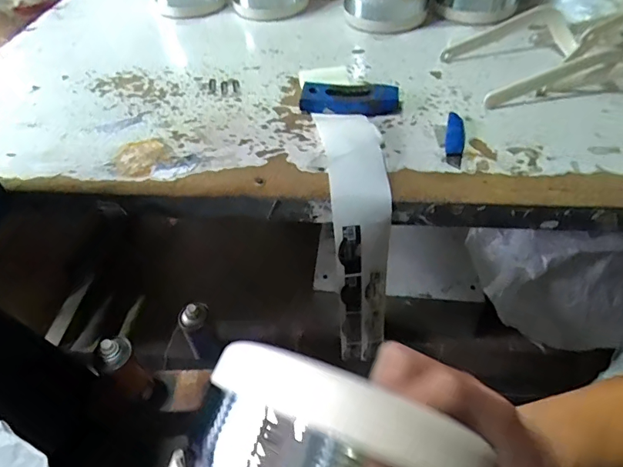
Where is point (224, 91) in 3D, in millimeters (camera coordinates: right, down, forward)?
(-135, -220, 696)

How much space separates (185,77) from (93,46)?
0.756 feet

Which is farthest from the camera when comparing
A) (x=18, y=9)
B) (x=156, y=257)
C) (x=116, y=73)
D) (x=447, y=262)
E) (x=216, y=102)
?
(x=18, y=9)

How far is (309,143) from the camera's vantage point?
23.23 inches

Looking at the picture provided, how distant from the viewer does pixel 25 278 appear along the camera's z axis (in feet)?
3.084

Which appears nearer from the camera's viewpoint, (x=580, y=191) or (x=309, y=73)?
(x=580, y=191)

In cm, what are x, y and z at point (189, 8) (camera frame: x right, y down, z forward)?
(-23.9, -44.2, 88.2)

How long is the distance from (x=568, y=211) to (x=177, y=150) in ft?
1.584

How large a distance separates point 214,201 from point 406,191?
9.11 inches

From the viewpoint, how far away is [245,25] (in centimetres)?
84.9

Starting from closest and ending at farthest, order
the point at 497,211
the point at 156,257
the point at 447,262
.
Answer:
the point at 497,211, the point at 447,262, the point at 156,257

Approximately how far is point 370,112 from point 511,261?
0.361m

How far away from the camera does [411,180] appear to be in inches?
21.04

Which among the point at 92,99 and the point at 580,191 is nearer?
the point at 580,191

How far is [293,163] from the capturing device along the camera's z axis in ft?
1.843

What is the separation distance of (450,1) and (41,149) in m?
0.730

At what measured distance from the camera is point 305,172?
550mm

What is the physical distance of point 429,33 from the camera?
2.567 feet

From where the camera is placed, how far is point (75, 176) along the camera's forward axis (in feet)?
1.831

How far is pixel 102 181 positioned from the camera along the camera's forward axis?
544mm

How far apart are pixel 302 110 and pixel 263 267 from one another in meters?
0.602

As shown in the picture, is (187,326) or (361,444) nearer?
(361,444)

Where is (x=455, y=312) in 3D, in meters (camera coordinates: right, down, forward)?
(0.326, 0.179, 1.019)
